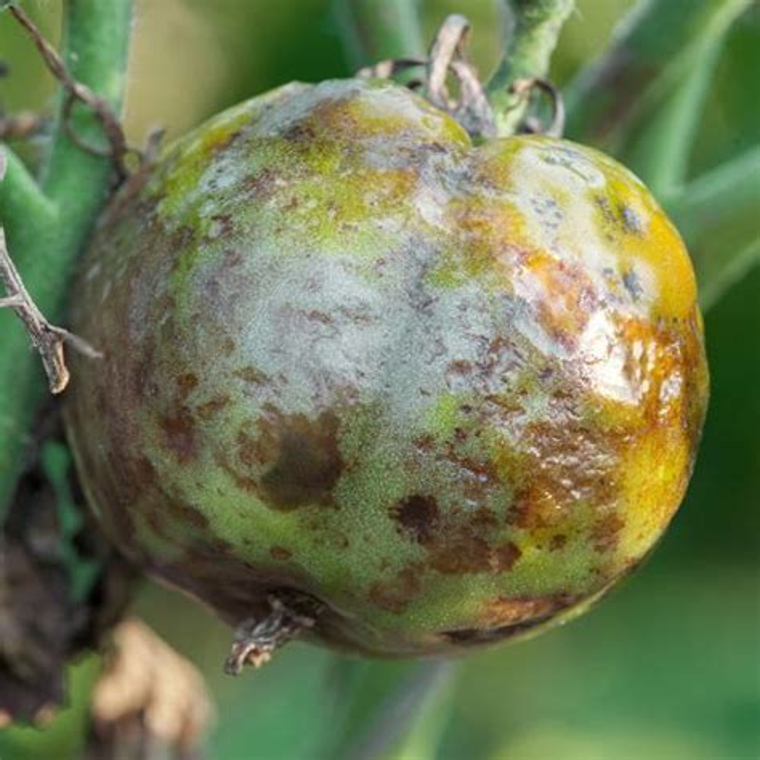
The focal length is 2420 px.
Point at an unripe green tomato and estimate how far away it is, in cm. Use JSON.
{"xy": [385, 369], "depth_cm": 24.0}
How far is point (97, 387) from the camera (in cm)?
25.5
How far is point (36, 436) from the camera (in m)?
0.280
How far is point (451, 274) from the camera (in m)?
0.242
